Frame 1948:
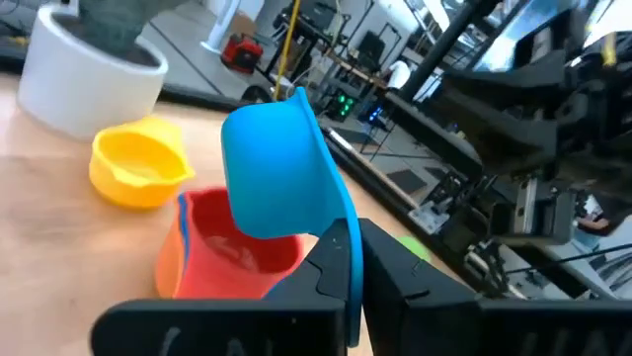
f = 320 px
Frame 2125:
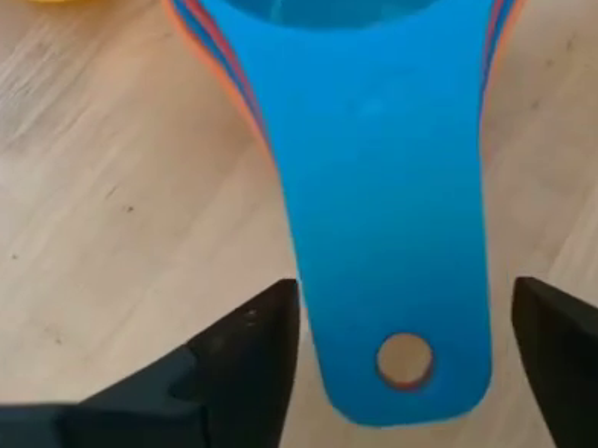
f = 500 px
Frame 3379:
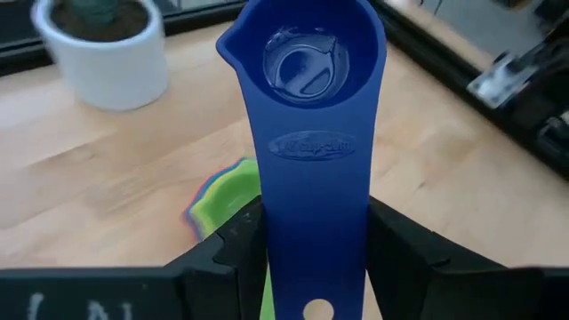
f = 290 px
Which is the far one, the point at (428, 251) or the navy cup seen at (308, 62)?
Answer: The navy cup seen at (308, 62).
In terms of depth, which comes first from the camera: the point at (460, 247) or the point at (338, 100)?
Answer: The point at (460, 247) is nearer.
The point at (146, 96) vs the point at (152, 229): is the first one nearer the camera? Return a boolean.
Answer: false
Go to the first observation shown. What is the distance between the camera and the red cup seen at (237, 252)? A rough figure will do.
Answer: It's roughly 230 mm from the lens.
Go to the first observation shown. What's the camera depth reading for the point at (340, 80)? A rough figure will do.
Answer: Looks like 3906 mm.
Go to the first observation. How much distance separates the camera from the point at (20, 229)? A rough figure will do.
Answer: 183 mm, roughly.
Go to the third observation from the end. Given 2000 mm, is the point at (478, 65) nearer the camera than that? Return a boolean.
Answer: true
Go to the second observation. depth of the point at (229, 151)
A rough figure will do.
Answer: It's about 160 mm away.
